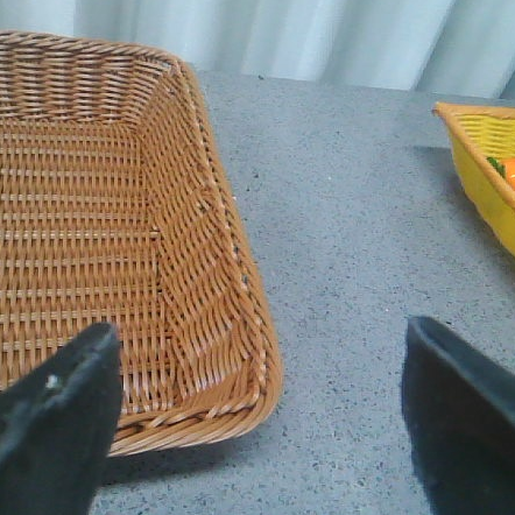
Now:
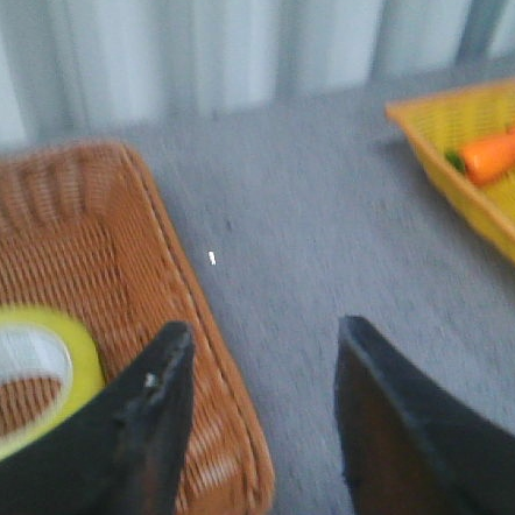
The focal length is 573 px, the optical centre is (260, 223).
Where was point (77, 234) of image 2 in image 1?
[107, 136]
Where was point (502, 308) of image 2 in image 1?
[514, 319]
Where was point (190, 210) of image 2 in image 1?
[221, 150]
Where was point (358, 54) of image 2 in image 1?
[411, 61]
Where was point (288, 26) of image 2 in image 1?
[354, 12]
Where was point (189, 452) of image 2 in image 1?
[184, 357]
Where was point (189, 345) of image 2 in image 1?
on the gripper
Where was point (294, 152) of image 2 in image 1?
[332, 129]
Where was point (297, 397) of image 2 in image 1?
[298, 344]
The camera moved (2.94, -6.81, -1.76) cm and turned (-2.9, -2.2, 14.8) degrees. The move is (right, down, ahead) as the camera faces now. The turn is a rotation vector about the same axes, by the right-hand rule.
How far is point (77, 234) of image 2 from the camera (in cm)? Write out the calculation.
Same point in image 1: (107, 136)
Lens distortion: small
Without the rotation = (107, 136) rotated by (2.9, 2.2, -14.8) degrees = (108, 147)
Shift in y = 147 − 234 = -87 px
Pixels from centre = 147 − 223 = -76 px
Depth = (focal length × move down − pixels from centre × move ahead) ÷ shift = (573 × (-6.81) − (-76) × (-1.76)) ÷ (-87) = (-3902.13 − 133.76) ÷ (-87) = -4035.89 ÷ (-87) = 46.4 cm
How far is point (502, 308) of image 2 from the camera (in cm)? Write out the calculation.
Same point in image 1: (514, 319)
Lens distortion: small
Without the rotation = (514, 319) rotated by (2.9, 2.2, -14.8) degrees = (552, 220)
Shift in y = 220 − 308 = -88 px
Pixels from centre = 220 − 223 = -3 px
Depth = (focal length × move down − pixels from centre × move ahead) ÷ shift = (573 × (-6.81) − (-3) × (-1.76)) ÷ (-88) = (-3902.13 − 5.28) ÷ (-88) = -3907.41 ÷ (-88) = 44.4 cm
